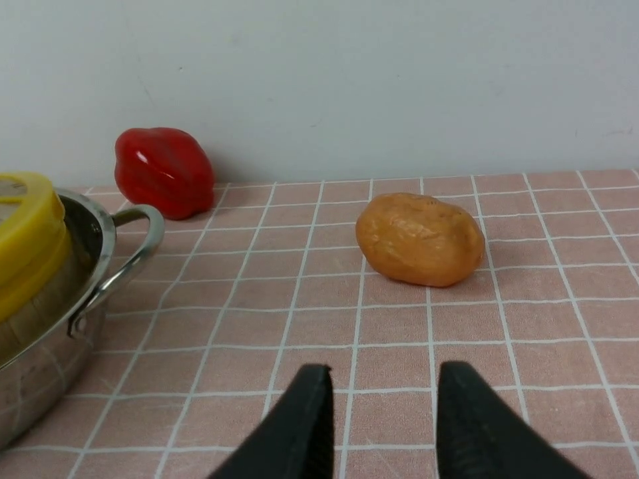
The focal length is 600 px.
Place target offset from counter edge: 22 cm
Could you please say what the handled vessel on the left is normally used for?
It is normally used for cooking or holding food.
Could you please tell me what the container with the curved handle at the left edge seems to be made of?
Shiny metal, likely stainless steel
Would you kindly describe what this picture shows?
A tiled counter holds a brown potato-like object, a red pepper-like object and, at the left edge, a metal pot with something yellow in it, while two dark gripper fingers reach in from the bottom.
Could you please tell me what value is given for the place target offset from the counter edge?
The place target offset from the counter edge is given as 22 cm.
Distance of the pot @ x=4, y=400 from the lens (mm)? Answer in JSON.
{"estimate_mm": 304}
